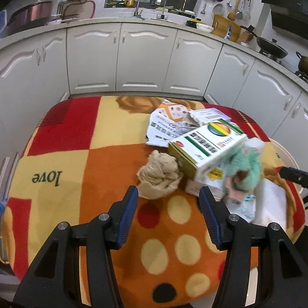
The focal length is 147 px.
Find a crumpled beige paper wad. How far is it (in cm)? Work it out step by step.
Position in the image: (158, 178)
Edge pixels: (148, 199), (169, 154)
Size in pixels = sqrt((169 - 148)^2 + (199 - 154)^2) = 50 px
Physical size ≈ 5.8 cm
Depth = focal length * physical size / size in pixels = 147 * 5.8 / 50 = 17.1 cm
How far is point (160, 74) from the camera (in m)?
1.187
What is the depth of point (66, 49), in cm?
71.2
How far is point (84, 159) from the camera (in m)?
0.193
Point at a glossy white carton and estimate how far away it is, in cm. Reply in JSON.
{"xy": [206, 147], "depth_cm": 16.5}
